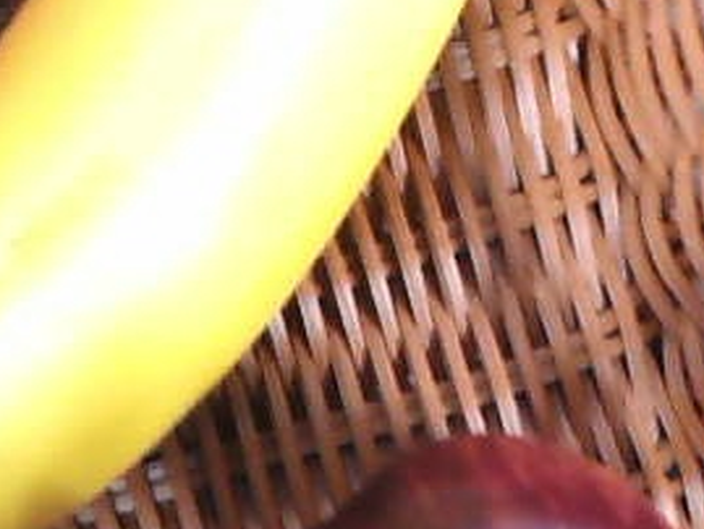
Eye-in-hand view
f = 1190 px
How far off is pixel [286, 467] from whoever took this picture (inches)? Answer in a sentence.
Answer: The camera is separated from pixel [286, 467] by 6.7 in.
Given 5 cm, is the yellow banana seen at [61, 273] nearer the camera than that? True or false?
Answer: false
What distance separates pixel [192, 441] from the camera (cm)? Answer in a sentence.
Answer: Pixel [192, 441] sits 17.3 cm from the camera.
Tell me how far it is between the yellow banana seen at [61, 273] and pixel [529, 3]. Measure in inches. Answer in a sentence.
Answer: The distance of the yellow banana seen at [61, 273] from pixel [529, 3] is about 3.4 in.
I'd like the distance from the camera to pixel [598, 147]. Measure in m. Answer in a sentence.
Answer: Seen from the camera, pixel [598, 147] lies at a depth of 0.176 m.
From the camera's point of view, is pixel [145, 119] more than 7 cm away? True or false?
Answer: true
